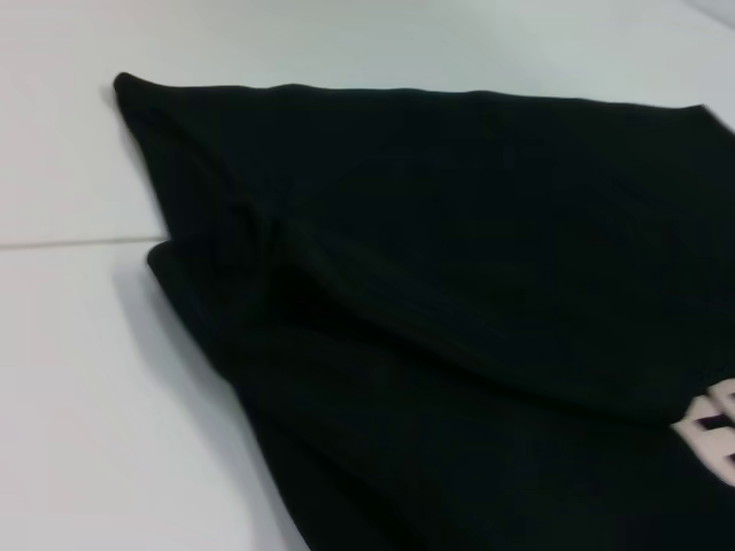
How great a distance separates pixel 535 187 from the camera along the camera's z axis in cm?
45.4

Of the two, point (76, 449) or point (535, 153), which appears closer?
point (76, 449)

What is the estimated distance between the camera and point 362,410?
0.877ft

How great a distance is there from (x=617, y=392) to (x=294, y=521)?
16.3 cm

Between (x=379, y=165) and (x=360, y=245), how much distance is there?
0.087m

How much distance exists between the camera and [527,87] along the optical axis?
60.2 centimetres

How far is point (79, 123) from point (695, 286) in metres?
0.362

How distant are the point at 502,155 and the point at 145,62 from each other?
9.61 inches

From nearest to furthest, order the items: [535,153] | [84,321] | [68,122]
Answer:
[84,321], [68,122], [535,153]

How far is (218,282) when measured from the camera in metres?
0.304

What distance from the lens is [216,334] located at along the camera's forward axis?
28.0 centimetres

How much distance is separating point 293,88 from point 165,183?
144 mm

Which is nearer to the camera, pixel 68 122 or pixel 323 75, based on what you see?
pixel 68 122

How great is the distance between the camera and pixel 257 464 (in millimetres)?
246

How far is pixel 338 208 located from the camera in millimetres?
380

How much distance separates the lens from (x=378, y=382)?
0.917 ft

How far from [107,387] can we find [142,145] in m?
0.170

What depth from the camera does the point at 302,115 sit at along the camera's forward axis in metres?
0.445

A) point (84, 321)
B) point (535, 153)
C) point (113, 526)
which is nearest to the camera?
point (113, 526)

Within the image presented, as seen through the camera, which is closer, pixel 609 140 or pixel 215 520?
pixel 215 520

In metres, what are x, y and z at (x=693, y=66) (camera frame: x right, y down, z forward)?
(0.376, -0.241, 0.796)

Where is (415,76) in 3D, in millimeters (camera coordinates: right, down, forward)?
(45, -163, 563)

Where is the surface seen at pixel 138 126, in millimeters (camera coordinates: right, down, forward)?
(-123, -85, 391)
